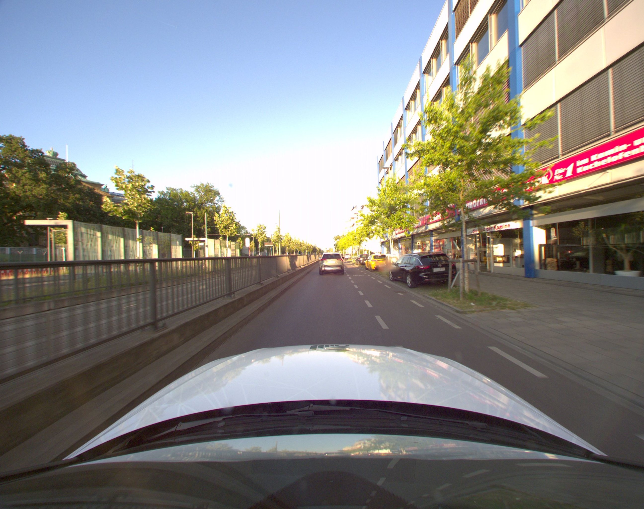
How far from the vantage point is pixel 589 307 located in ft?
17.8

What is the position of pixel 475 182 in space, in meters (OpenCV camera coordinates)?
(4.50, -2.11, 7.27)

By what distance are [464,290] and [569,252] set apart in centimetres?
1437

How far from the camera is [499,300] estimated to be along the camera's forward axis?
6.39 metres

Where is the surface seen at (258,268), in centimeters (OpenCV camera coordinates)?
(-232, 51, 824)

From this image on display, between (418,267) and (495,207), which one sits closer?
(495,207)

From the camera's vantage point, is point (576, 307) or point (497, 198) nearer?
point (576, 307)

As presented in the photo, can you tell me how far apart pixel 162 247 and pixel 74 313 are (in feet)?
50.5

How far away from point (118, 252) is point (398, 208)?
1644 centimetres

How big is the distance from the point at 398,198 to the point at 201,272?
1395 centimetres

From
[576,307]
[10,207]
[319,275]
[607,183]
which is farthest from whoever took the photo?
[10,207]

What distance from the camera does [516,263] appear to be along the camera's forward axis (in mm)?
11963

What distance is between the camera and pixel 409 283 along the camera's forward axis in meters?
10.4

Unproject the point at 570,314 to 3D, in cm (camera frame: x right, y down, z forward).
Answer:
(517, 128, 511)

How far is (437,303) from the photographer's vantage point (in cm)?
724

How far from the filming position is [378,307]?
6.78m

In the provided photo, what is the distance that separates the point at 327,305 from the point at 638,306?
276 inches

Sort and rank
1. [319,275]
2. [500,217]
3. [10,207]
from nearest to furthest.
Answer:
[500,217] → [319,275] → [10,207]

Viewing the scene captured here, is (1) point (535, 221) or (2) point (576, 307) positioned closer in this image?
(2) point (576, 307)

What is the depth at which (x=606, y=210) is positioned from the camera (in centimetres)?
739

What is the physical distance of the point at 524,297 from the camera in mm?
6867

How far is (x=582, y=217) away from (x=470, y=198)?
422cm

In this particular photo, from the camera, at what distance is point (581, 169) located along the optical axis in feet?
25.1
